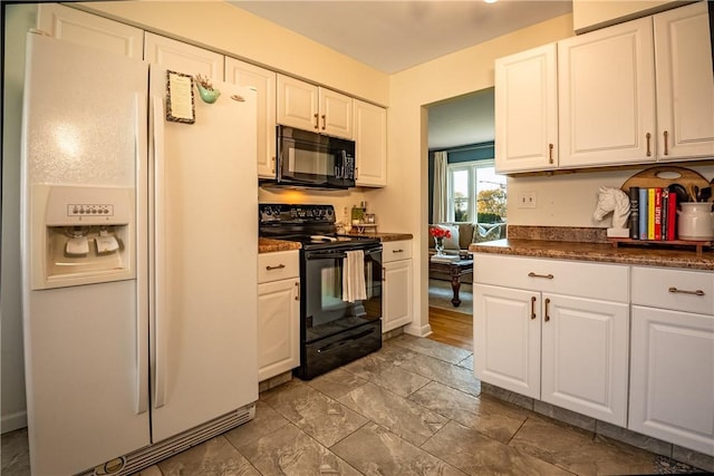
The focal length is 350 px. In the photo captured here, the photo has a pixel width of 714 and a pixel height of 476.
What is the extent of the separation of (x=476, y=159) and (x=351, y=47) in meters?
4.33

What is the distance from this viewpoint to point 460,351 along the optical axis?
109 inches

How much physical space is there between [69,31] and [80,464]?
1.95m

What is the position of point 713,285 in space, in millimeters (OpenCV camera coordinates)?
(1414, 190, 1381)

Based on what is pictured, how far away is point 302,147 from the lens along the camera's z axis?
8.57ft

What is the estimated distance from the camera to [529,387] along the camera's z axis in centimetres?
186

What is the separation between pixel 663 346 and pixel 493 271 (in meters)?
0.77

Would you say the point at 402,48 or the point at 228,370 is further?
the point at 402,48

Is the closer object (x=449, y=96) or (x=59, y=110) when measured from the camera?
(x=59, y=110)

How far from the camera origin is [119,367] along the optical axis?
1.39 meters

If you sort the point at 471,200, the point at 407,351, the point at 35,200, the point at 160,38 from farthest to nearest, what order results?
the point at 471,200 > the point at 407,351 > the point at 160,38 > the point at 35,200

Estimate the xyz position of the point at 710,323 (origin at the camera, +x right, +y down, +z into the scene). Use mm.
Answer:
(1410, 343, 1390)

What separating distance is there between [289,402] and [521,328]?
137 centimetres

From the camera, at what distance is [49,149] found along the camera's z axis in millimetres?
1235

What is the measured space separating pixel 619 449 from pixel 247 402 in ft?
5.86

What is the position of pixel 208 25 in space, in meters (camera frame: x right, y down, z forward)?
(-0.90, -1.29, 2.10)

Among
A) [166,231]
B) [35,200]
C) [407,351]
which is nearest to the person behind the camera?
[35,200]

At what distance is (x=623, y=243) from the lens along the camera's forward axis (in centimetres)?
193

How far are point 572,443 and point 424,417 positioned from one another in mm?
695

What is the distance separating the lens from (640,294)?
154cm

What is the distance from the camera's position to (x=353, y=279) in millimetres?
2486

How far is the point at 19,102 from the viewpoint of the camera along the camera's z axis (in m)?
1.75

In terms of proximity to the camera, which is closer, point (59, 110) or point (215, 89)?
point (59, 110)
